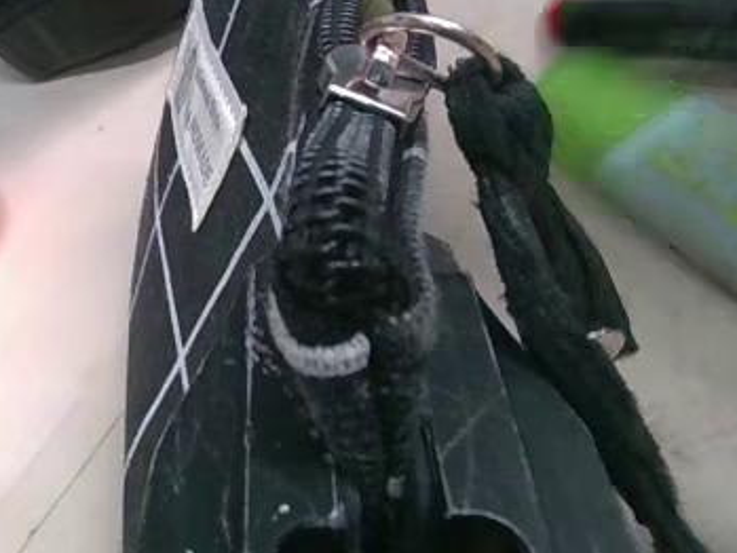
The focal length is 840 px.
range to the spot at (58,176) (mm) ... 345
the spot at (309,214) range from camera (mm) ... 67
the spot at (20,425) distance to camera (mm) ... 229
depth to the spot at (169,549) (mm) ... 62
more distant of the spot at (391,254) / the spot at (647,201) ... spot at (647,201)
